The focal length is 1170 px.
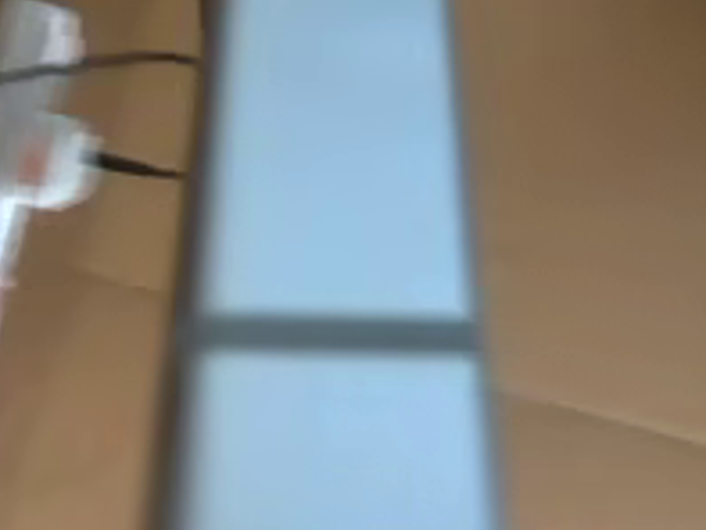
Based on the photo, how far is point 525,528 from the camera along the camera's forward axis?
41.94 inches

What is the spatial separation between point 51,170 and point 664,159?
61.7 centimetres

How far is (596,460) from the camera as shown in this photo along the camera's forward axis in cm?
105.8

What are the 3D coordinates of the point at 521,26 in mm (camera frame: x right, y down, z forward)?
(149, -214, 1033)

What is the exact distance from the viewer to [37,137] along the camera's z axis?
60.3 centimetres

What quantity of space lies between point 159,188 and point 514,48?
346 millimetres

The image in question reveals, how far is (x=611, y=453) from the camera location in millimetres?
1058

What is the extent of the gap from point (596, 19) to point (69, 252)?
0.506m

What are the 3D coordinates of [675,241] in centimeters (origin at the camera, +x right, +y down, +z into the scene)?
(28.2, -2.3, 104.3)

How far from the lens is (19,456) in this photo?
1044mm

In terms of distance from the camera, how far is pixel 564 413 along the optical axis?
1056mm

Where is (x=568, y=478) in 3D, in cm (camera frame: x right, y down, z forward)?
(18.7, 18.4, 106.0)

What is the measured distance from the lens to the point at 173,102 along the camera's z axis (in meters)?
1.052

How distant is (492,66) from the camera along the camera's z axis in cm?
103.6

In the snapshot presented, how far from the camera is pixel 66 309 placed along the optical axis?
1.049 metres

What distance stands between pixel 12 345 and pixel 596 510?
0.527 metres
